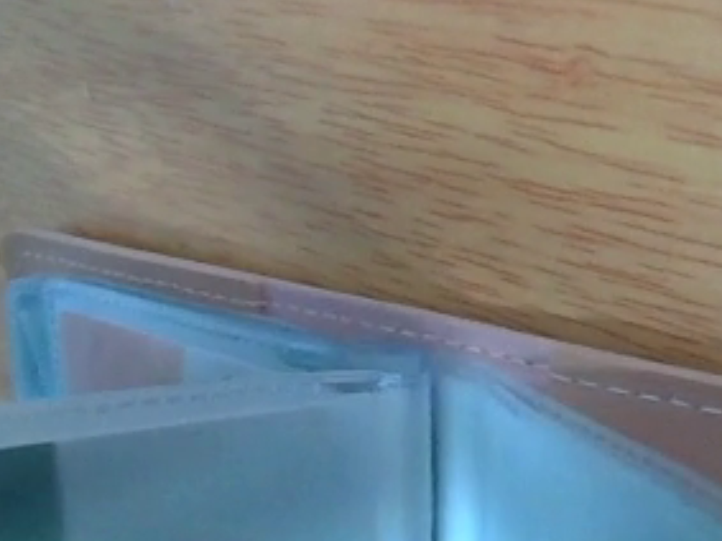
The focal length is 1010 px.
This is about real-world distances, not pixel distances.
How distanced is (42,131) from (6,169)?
0.01m

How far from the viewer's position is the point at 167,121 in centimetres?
13.7

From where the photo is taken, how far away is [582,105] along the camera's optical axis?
0.301 feet

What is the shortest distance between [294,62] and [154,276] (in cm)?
4.1

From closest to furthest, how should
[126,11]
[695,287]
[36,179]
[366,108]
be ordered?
1. [695,287]
2. [366,108]
3. [126,11]
4. [36,179]

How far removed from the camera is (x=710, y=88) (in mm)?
83

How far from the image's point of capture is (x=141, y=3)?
0.14 meters

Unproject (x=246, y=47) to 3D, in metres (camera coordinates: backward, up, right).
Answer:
(-0.123, 0.026, -0.013)

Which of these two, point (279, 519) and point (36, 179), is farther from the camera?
point (36, 179)

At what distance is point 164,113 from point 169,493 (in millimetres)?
57

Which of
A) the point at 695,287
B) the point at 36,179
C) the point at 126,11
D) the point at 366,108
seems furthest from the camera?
the point at 36,179

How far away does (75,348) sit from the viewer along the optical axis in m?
0.16

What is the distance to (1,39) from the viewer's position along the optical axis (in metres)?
0.16

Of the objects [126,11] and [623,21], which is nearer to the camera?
[623,21]

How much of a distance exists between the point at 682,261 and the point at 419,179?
0.03 m

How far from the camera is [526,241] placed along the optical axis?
9.8cm

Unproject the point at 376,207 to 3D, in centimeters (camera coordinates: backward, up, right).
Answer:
(-11.2, 0.7, 0.2)

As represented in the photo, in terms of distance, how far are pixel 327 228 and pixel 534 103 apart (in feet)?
0.10

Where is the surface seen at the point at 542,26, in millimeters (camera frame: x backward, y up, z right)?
(-94, 22, 17)

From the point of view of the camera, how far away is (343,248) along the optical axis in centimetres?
11.7

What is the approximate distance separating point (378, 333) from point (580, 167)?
31 millimetres

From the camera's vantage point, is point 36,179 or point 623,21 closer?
point 623,21

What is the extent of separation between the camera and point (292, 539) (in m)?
0.10
